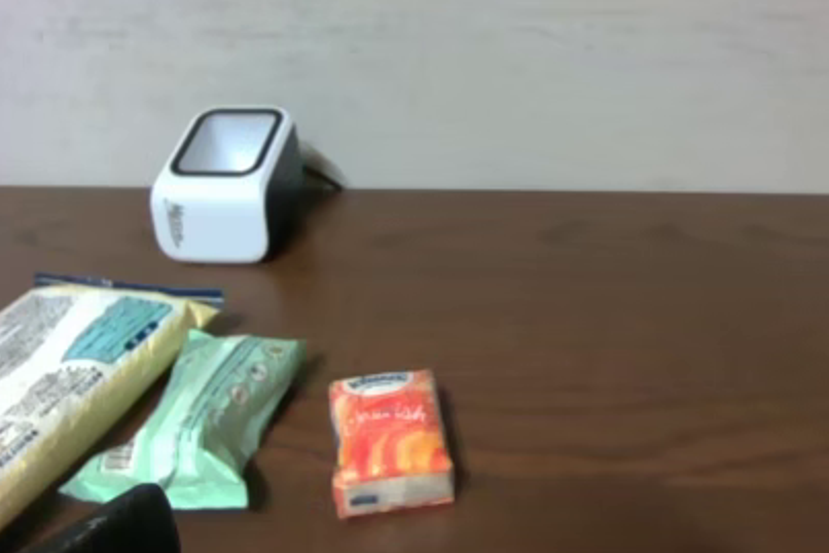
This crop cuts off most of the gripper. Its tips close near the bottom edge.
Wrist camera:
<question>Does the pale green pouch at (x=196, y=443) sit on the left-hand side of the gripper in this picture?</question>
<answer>Yep.</answer>
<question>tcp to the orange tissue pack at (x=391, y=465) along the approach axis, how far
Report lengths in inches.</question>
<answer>6.2 inches.</answer>
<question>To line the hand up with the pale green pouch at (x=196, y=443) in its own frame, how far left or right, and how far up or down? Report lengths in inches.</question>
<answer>Left 5.3 inches, down 4.4 inches.</answer>
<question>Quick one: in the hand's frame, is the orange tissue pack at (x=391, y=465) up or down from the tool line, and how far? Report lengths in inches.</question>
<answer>Down 4.6 inches.</answer>
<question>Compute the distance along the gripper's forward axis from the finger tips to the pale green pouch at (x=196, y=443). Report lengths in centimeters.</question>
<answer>16.5 centimeters.</answer>
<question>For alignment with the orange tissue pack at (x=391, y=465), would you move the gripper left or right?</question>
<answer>Left.</answer>
